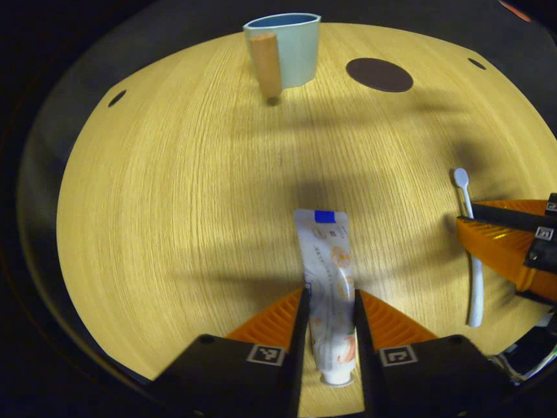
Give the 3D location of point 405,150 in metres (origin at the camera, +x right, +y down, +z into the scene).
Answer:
(0.126, -0.069, 0.172)

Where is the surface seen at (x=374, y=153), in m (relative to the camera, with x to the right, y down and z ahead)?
(0.091, -0.061, 0.177)

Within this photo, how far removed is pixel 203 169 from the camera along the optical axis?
201 millimetres

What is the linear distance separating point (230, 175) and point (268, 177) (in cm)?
3.7

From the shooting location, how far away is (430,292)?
14.2 cm

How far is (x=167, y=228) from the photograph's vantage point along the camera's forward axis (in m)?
0.196

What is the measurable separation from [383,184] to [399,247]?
0.221 feet

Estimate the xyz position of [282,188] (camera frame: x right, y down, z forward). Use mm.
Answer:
(3, -21, 185)

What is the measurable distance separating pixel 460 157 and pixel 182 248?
322 millimetres

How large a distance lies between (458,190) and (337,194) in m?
0.135

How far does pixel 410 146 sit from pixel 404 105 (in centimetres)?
6.9

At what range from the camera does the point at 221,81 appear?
229mm

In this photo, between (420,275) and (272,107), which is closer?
(420,275)

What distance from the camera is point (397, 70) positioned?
20.1cm

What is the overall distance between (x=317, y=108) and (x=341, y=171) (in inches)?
3.47

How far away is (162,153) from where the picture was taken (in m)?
0.218

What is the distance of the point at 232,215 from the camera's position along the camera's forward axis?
0.186 meters

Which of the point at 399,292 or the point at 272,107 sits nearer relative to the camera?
the point at 399,292

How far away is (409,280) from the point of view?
0.488 ft

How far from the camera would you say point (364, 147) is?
18.0 centimetres
